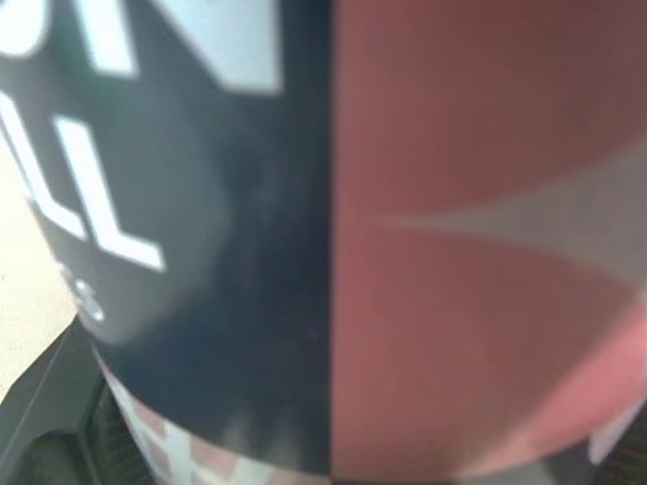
distance from camera to the spot at pixel <226, 145> (metres)	0.037
spatial distance the spot at pixel <226, 29> to the spot at pixel <618, 55> (metres)	0.025
distance from camera to the spot at pixel <606, 225> (metres)	0.042
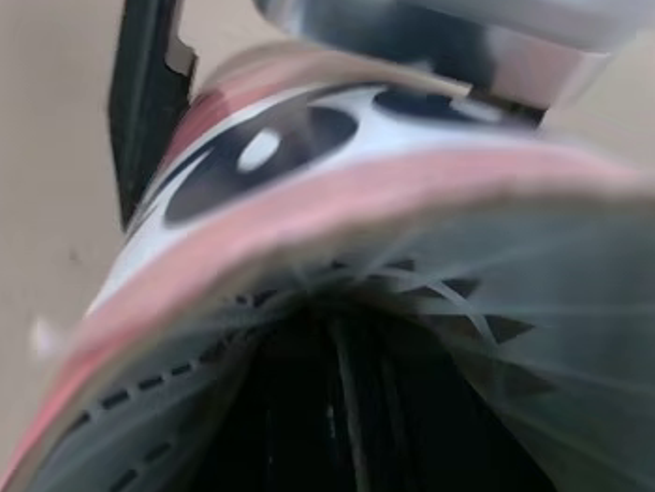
distance from camera to the spot at pixel <465, 451> (metres)	0.063
spatial distance the spot at pixel <601, 373> to the spot at pixel <652, 474> (metres)	0.012
distance from camera to the spot at pixel <562, 457> (metres)	0.087
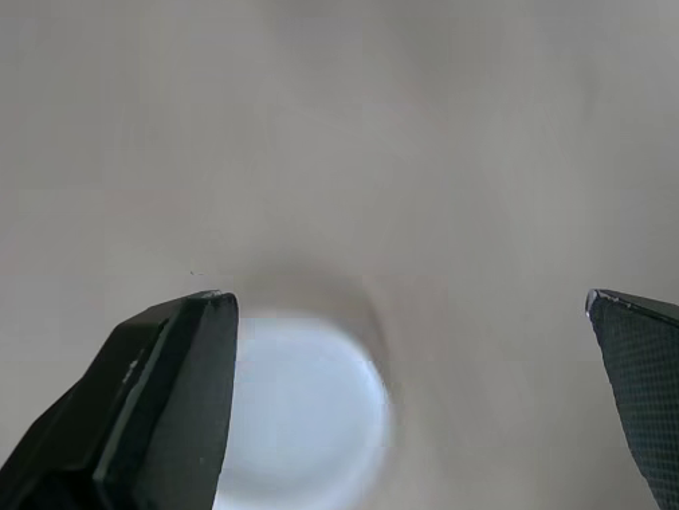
distance from camera to the spot at pixel <660, 336> (metres)	0.075
spatial distance the spot at pixel <87, 383> to the spot at pixel <659, 397> (metres)	0.079
distance from camera to the spot at pixel <659, 397> (metres)	0.075
